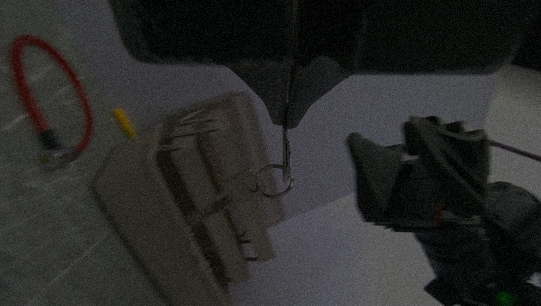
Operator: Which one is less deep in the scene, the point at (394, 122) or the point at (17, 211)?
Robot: The point at (17, 211).
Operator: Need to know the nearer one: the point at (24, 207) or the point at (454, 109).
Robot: The point at (24, 207).
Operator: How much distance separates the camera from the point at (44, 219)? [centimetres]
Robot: 32.0 centimetres.
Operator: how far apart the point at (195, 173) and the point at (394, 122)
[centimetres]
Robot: 72.3 centimetres.
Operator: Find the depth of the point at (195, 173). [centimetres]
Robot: 52.1 centimetres.
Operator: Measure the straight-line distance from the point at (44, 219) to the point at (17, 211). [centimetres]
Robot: 3.6 centimetres.
